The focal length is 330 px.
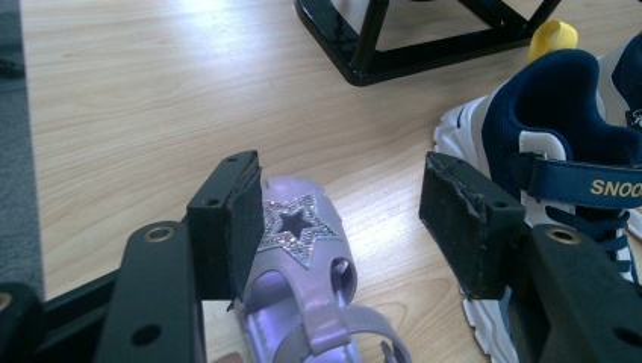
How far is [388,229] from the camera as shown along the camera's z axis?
23.4 centimetres

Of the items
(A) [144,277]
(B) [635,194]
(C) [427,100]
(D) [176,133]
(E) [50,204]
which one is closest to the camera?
(A) [144,277]

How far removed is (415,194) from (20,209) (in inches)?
40.85

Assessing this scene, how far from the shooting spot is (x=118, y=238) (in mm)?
203

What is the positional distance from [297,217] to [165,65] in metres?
0.209

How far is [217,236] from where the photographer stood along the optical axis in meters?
0.077

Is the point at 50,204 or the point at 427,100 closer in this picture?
the point at 50,204

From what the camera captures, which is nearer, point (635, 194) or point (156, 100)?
point (635, 194)

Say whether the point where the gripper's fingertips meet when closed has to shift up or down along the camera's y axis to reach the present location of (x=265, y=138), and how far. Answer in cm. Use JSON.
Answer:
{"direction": "up", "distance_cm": 3.0}

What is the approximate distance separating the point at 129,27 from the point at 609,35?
1.930ft

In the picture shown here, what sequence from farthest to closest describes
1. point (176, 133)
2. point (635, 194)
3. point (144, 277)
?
point (176, 133)
point (635, 194)
point (144, 277)

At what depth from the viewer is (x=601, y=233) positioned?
0.175 meters

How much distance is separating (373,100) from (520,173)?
153mm

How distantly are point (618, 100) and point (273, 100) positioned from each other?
29.2 cm

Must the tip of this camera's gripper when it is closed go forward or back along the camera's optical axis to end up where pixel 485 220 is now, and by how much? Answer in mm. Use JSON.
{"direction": "back", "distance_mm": 30}

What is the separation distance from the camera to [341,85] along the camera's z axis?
1.013ft

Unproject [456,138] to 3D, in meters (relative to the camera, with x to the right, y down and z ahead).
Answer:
(0.105, -0.034, 0.254)

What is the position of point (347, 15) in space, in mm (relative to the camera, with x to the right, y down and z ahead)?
(30, -189, 373)

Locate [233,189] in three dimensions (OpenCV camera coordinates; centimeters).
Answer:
(-2.2, 0.2, 8.4)

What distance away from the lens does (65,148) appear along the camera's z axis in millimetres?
232

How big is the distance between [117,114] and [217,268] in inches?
9.16

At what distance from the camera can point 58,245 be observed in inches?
7.71

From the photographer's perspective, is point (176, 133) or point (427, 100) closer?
point (176, 133)

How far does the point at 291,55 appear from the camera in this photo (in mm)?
323

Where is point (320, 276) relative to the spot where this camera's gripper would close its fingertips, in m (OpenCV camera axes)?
(-0.005, 0.048, 0.043)

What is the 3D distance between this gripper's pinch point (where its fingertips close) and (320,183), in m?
0.139

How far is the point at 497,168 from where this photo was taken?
0.667 ft
